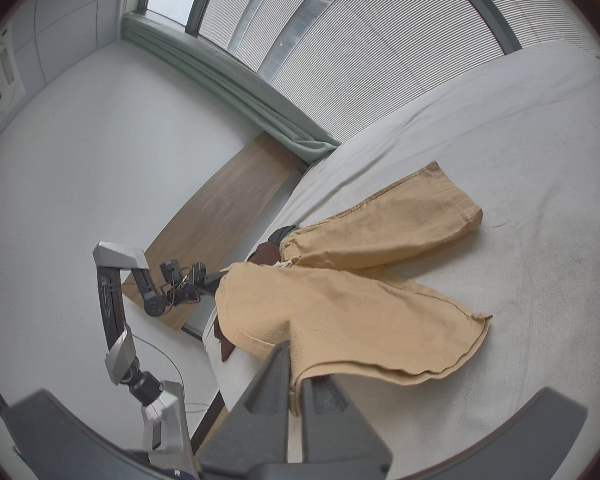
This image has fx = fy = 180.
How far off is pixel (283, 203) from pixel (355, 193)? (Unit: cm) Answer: About 83.6cm
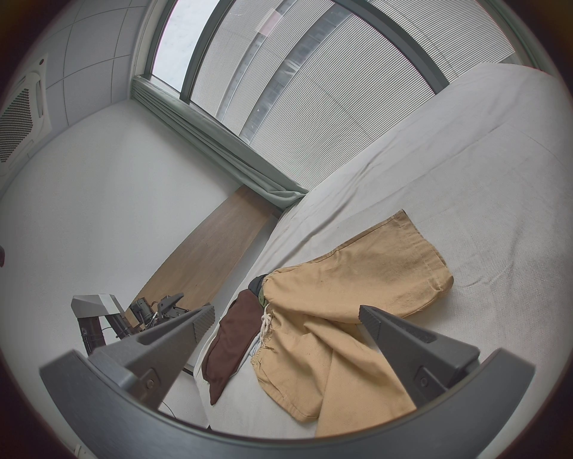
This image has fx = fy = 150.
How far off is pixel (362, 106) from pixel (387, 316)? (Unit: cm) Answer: About 116.7cm
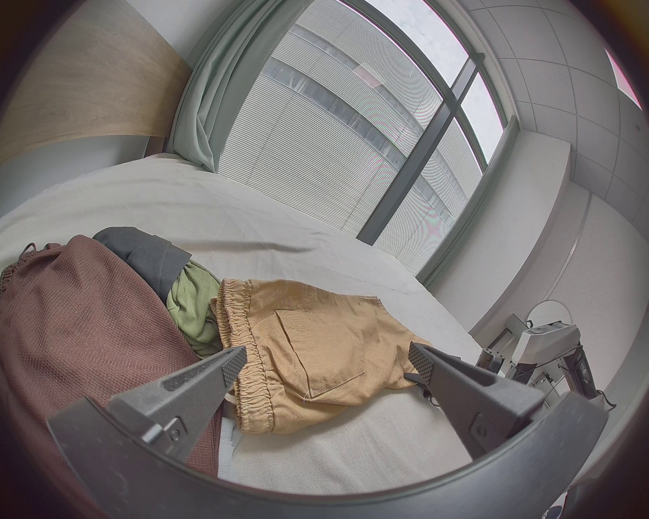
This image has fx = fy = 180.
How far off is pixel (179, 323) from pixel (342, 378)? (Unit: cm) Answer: About 20.4cm
